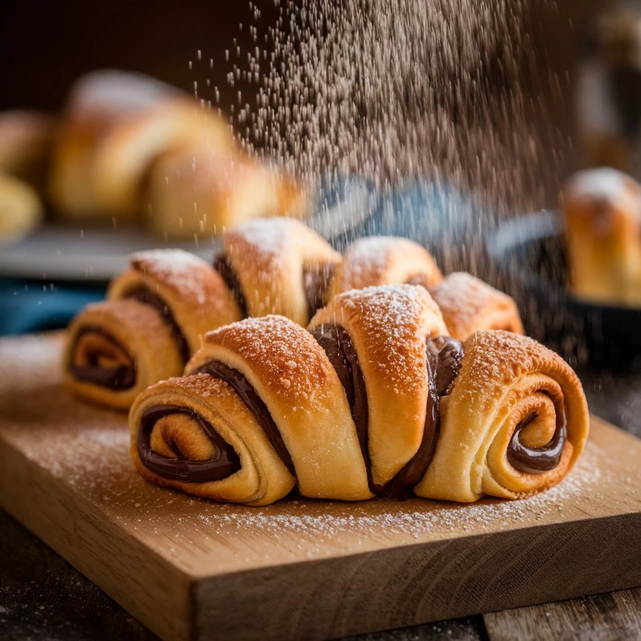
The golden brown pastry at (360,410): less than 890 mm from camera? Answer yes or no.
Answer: Yes
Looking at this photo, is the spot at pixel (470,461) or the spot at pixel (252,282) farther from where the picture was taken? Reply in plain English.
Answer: The spot at pixel (252,282).
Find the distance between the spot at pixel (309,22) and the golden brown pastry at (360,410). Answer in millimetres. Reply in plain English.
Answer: That's roughly 122 mm.
